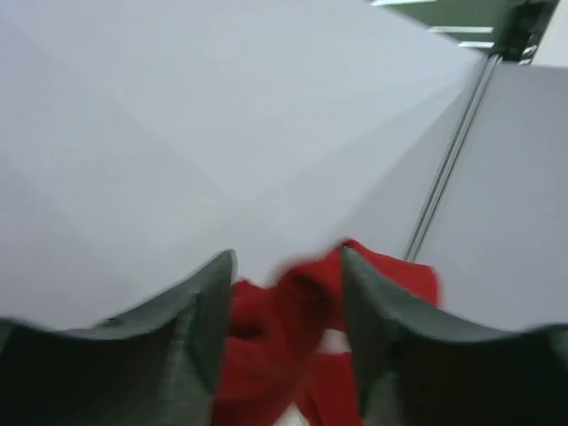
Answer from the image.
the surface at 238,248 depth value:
73 centimeters.
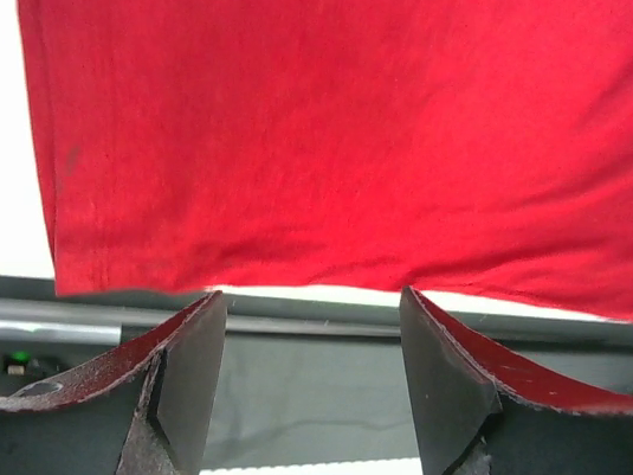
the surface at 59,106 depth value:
20 centimeters.
